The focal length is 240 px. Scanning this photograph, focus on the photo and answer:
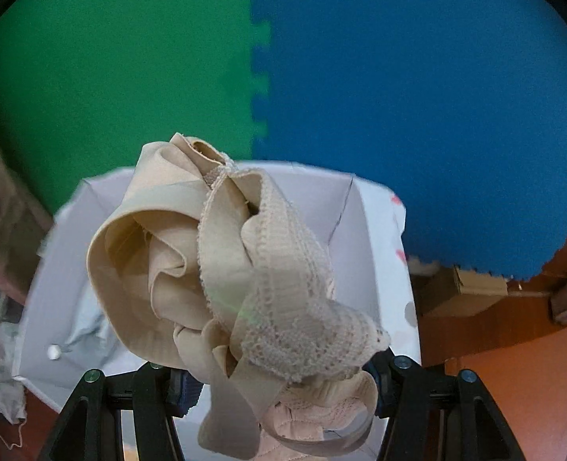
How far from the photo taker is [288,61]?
28.0 centimetres

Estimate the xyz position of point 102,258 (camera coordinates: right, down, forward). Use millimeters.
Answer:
(-57, 8, 61)

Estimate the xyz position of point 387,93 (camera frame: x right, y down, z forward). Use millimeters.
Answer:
(151, -203, 291)

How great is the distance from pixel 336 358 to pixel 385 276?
22.3cm

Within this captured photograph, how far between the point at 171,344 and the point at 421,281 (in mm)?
763

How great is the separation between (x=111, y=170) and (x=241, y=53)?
365 millimetres

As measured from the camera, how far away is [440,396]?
5.5cm

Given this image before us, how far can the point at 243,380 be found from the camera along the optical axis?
0.057 meters

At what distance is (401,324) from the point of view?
0.225 metres

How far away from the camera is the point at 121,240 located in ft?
0.213

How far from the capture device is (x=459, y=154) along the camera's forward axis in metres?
0.330

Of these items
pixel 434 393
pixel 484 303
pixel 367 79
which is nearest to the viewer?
pixel 434 393

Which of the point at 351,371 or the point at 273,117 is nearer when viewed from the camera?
the point at 351,371

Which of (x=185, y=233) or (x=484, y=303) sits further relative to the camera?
(x=484, y=303)

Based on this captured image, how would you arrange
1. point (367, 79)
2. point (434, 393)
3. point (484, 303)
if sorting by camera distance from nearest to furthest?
point (434, 393)
point (367, 79)
point (484, 303)

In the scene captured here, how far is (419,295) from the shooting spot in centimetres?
70.4

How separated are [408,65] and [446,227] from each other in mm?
348

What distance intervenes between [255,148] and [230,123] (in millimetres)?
60

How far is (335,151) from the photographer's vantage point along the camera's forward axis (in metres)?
0.371

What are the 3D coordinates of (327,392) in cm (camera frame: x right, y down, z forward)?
(1.5, 5.2, 6.6)

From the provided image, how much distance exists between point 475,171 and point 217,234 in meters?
0.489

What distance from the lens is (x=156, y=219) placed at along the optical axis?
62 mm
